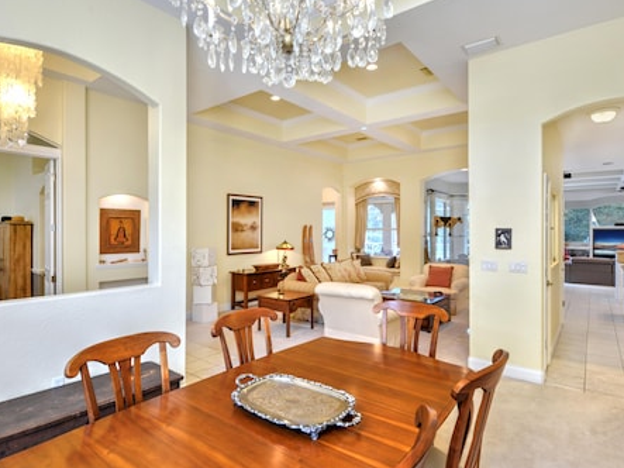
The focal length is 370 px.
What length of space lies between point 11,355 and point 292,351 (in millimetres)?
1730

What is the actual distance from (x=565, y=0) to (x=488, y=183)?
158 centimetres

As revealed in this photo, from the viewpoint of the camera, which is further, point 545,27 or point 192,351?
point 192,351

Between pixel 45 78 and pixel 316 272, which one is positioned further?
pixel 316 272

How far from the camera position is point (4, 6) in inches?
85.6

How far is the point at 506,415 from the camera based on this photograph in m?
3.04

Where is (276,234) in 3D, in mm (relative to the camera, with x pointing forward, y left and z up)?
(7756, 753, -11)

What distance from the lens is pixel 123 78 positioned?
2753mm

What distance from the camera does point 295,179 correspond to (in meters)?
8.15

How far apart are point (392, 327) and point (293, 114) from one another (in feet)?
13.1

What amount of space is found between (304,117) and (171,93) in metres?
3.95

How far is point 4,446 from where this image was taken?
1.85m

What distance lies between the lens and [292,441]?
127 centimetres

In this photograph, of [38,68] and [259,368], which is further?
[38,68]

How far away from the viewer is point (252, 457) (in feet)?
3.85

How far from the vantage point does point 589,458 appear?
8.16 feet

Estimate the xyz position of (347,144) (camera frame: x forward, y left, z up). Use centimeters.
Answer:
(867, -80, 208)

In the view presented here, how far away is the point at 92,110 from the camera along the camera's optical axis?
14.9 ft

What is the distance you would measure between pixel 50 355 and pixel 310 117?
5.45 metres

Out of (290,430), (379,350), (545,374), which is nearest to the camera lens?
(290,430)

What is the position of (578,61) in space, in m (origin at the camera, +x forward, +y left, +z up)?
(3.36, -2.34, 1.52)

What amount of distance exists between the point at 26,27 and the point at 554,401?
4.84 m

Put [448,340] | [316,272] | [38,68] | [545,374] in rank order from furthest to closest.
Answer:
[316,272] > [448,340] > [545,374] > [38,68]
